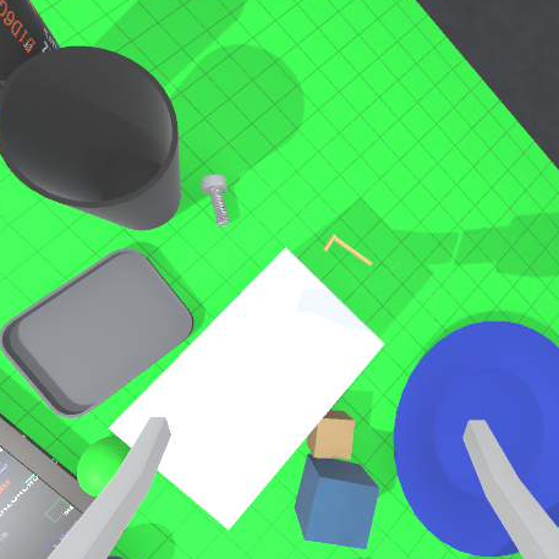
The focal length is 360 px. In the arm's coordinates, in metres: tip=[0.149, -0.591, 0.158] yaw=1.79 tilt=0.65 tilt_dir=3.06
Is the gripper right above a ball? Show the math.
Ball: at (100, 464)
Where the gripper would land if lowered straight down: (285, 385)
Offset right in the picture ≈ -0.108 m
Offset up in the picture ≈ -0.054 m
Picture right, in the arm's axes = (cos(yaw), sin(yaw)) = (cos(1.79), sin(1.79)) = (-0.217, 0.976)
Picture up, in the arm's axes = (-sin(yaw), cos(yaw)) = (-0.976, -0.217)
Move = offset right × picture right + offset up × picture up = -0.108 × (-0.217, 0.976) + (-0.054) × (-0.976, -0.217) = (0.076, -0.094) m
Target = tip + move = (0.149, -0.591) + (0.076, -0.094) = (0.225, -0.685) m
Length of the move = √(0.076² + (-0.094)²) = 0.121 m
Lined up (within 0.02 m)? 0.121 ≥ 0.02, so no
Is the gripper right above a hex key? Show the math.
Hex key: at (345, 246)
Where the gripper would land if lowered straight down: (285, 385)
Offset right in the picture ≈ 0.061 m
Offset up in the picture ≈ 0.098 m
Picture right, in the arm's axes = (cos(yaw), sin(yaw)) = (cos(1.79), sin(1.79)) = (-0.217, 0.976)
Picture up, in the arm's axes = (-sin(yaw), cos(yaw)) = (-0.976, -0.217)
Move = offset right × picture right + offset up × picture up = 0.061 × (-0.217, 0.976) + 0.098 × (-0.976, -0.217) = (-0.109, 0.038) m
Target = tip + move = (0.149, -0.591) + (-0.109, 0.038) = (0.040, -0.553) m
Length of the move = √((-0.109)² + 0.038²) = 0.115 m
Lined up (within 0.02 m)? 0.115 ≥ 0.02, so no
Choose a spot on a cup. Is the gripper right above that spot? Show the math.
Cup: at (92, 135)
Where the gripper would land if lowered straight down: (285, 385)
Offset right in the picture ≈ -0.121 m
Offset up in the picture ≈ 0.155 m
Picture right, in the arm's axes = (cos(yaw), sin(yaw)) = (cos(1.79), sin(1.79)) = (-0.217, 0.976)
Picture up, in the arm's axes = (-sin(yaw), cos(yaw)) = (-0.976, -0.217)
Move = offset right × picture right + offset up × picture up = -0.121 × (-0.217, 0.976) + 0.155 × (-0.976, -0.217) = (-0.125, -0.152) m
Target = tip + move = (0.149, -0.591) + (-0.125, -0.152) = (0.024, -0.743) m
Length of the move = √((-0.125)² + (-0.152)²) = 0.197 m
Lined up (within 0.02 m)? 0.197 ≥ 0.02, so no
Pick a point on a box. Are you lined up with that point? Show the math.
Box: at (252, 387)
Where the gripper would land if lowered straight down: (285, 385)
Offset right in the picture ≈ -0.018 m
Offset up in the picture ≈ 0.000 m
Picture right, in the arm's axes = (cos(yaw), sin(yaw)) = (cos(1.79), sin(1.79)) = (-0.217, 0.976)
Picture up, in the arm's axes = (-sin(yaw), cos(yaw)) = (-0.976, -0.217)
Move = offset right × picture right + offset up × picture up = -0.018 × (-0.217, 0.976) + 0.000 × (-0.976, -0.217) = (0.004, -0.018) m
Target = tip + move = (0.149, -0.591) + (0.004, -0.018) = (0.153, -0.609) m
Length of the move = √(0.004² + (-0.018)²) = 0.018 m
Lined up (within 0.02 m)? 0.018 < 0.02, so yes
